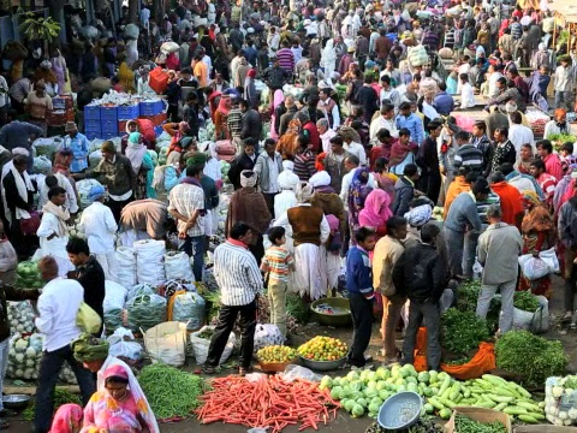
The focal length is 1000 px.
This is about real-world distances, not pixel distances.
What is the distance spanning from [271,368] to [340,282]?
216 cm

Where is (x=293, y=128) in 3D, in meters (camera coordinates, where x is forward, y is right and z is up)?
(14.44, 0.08, 1.28)

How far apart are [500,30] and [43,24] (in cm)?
1355

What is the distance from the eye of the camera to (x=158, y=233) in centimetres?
1151

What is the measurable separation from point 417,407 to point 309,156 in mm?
5598

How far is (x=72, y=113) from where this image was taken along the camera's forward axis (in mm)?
18492

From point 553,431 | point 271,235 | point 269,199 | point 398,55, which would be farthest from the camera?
point 398,55

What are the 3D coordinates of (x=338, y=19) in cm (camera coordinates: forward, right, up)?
(2967, 148, 583)

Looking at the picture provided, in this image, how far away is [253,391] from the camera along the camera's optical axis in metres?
8.99

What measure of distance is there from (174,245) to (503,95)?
748 cm

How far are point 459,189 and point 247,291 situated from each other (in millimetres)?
3297

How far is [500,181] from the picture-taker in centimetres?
1099

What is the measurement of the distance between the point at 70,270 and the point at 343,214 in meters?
3.09

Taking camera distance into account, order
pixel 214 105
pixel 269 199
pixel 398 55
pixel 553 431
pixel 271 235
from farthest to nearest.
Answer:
pixel 398 55, pixel 214 105, pixel 269 199, pixel 271 235, pixel 553 431

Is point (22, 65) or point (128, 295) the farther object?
point (22, 65)

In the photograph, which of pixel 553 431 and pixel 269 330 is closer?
pixel 553 431

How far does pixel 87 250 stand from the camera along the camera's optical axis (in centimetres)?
865

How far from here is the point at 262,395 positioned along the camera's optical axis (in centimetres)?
892

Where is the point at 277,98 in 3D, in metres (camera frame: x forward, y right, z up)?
(17.81, -0.20, 2.11)

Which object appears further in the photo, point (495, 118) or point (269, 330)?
point (495, 118)

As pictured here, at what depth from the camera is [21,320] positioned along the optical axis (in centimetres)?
990

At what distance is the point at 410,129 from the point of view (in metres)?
14.9

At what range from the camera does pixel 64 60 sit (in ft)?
67.3
